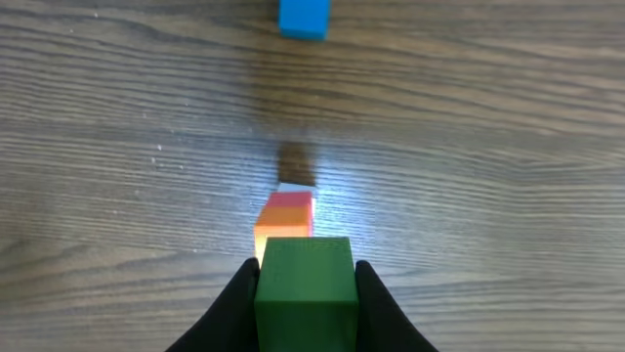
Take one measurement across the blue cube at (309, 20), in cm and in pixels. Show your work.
Real span ~ 2.8 cm
Edges: (278, 20), (328, 20)
Apparent span = 328 - 278 = 50 px
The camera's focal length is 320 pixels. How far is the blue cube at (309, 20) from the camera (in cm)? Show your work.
Distance from the camera = focal length * real span / apparent span = 320 * 2.8 / 50 = 17.9 cm
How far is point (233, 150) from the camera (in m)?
0.223
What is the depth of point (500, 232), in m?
0.236
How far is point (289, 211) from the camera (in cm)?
17.1
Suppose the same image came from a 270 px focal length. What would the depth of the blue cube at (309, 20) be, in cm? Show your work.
Distance from the camera = focal length * real span / apparent span = 270 * 2.8 / 50 = 15.1 cm
